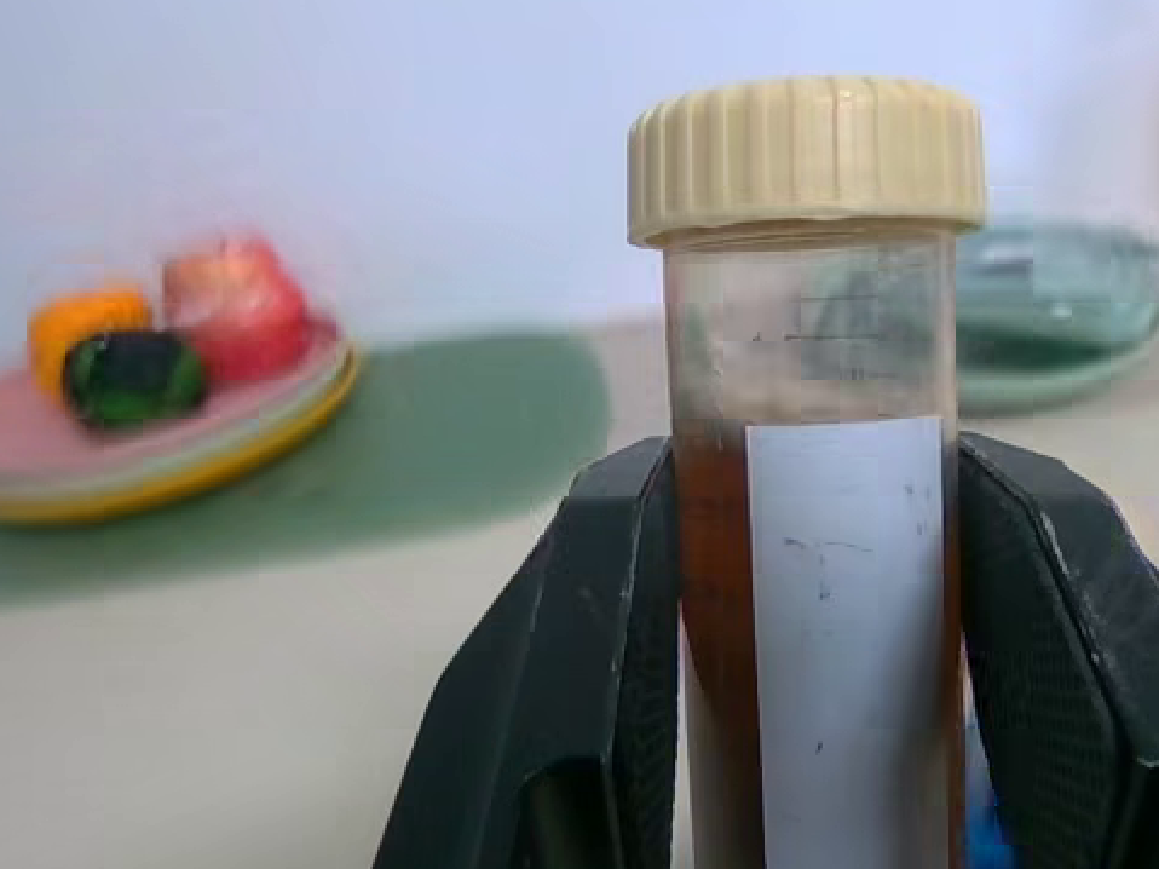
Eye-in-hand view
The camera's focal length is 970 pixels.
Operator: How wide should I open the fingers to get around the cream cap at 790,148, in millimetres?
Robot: A grasp on the cream cap at 790,148 requires a jaw opening of about 11mm.
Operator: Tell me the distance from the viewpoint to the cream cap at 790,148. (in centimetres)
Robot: In camera coordinates, the cream cap at 790,148 has a depth of 7.9cm.
